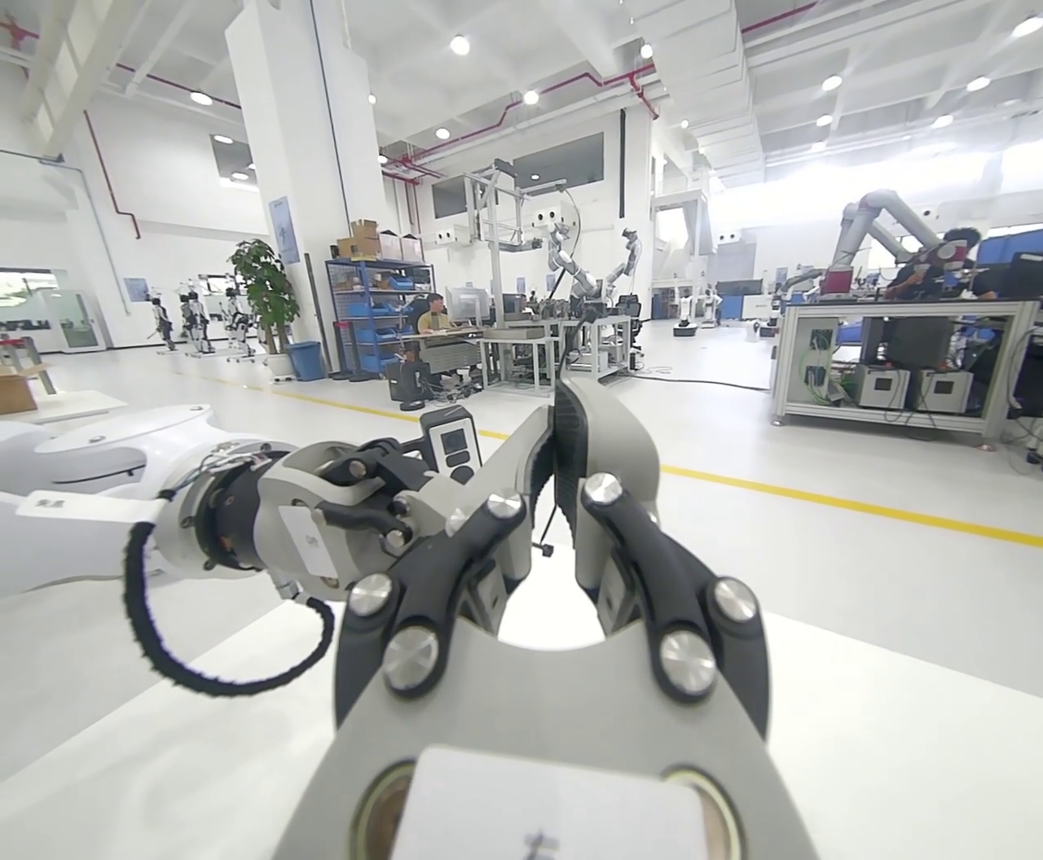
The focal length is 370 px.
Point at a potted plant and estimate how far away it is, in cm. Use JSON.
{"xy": [270, 291], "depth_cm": 414.5}
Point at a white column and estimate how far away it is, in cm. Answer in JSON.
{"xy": [302, 88], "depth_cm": 366.8}
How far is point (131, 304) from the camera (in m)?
5.68
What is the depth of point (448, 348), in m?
3.96
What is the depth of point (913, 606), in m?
1.24
